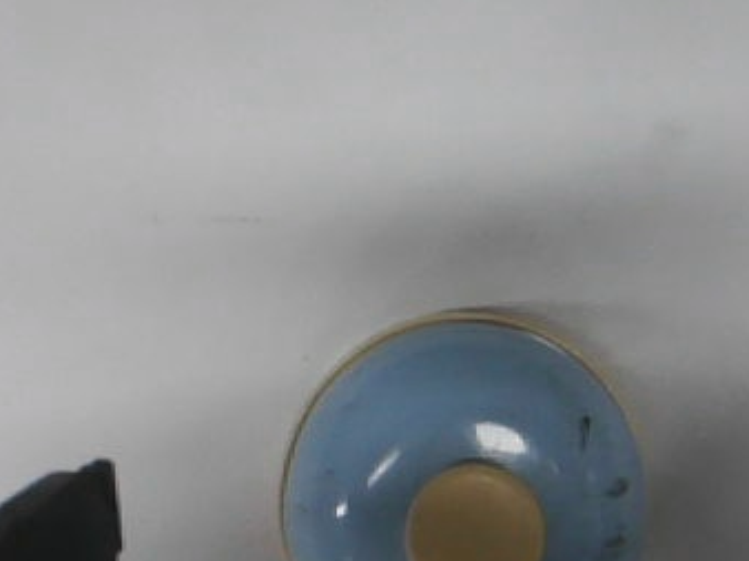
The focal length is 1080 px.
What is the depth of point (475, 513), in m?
0.155
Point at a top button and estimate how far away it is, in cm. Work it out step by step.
Pixel: (473, 537)
Edges: (406, 534), (546, 534)
Apparent size = 546 − 406 = 140 px
True size ≈ 2.0 cm
Distance = focal length × true size ÷ apparent size = 1080 × 2.0 ÷ 140 = 15.4 cm
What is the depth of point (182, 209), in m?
0.199
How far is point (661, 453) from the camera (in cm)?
20.1
